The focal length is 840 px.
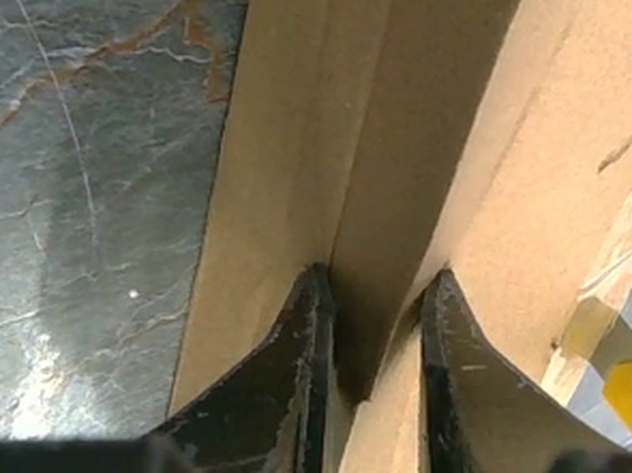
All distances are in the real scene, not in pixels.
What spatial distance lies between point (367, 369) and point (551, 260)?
4.5 cm

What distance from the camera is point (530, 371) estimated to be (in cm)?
18.5

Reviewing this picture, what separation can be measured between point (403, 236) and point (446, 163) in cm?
1.5

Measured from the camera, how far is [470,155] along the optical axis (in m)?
0.110

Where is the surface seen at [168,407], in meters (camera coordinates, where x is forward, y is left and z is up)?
(0.193, 0.032, -0.038)

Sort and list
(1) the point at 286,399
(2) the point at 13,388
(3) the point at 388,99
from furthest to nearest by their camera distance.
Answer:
(2) the point at 13,388 → (3) the point at 388,99 → (1) the point at 286,399

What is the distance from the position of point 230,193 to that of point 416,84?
5.4 cm

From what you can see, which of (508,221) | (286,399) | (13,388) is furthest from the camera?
(13,388)

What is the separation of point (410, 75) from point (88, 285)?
0.074m

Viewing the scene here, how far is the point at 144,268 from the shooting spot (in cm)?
15.9

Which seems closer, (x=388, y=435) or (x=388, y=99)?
(x=388, y=99)

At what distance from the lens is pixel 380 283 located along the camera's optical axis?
128 millimetres

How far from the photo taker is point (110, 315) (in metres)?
0.161

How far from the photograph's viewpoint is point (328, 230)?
13.2 centimetres

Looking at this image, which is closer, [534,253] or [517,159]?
[517,159]

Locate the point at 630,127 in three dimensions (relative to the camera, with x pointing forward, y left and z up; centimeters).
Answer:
(14.2, -5.5, 1.9)

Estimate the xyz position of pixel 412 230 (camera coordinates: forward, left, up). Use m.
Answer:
(0.120, -0.014, 0.001)

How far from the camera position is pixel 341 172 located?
12.6 cm

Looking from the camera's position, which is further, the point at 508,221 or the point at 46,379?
the point at 46,379

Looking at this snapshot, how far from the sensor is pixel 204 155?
151 mm

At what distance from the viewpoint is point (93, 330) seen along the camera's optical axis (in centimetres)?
16.1

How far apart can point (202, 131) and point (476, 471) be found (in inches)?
3.70

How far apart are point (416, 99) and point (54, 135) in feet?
0.182
